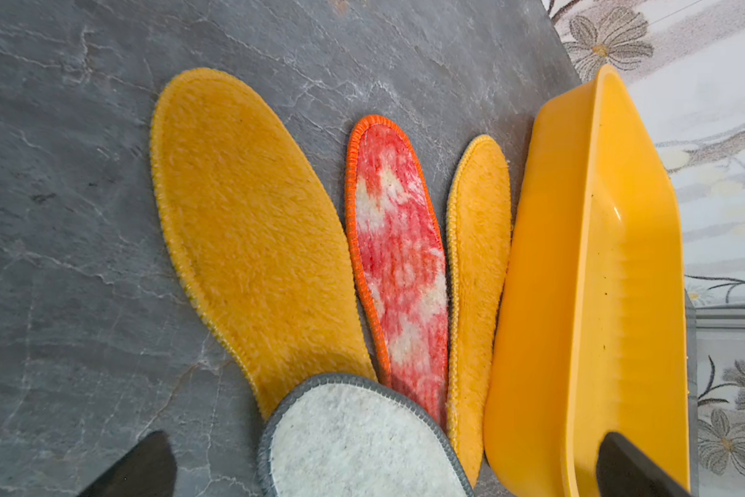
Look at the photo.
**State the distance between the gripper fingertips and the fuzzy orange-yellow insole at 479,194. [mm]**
232 millimetres

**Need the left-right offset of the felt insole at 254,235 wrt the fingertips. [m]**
0.059 metres to the left

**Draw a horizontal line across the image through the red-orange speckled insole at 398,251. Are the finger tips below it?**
yes

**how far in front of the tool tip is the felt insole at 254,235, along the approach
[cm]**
9.6 centimetres

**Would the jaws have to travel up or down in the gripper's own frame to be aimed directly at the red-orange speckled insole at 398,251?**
down

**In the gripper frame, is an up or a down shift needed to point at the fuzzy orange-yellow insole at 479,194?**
down

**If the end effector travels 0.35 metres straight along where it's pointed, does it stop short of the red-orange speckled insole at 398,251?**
no

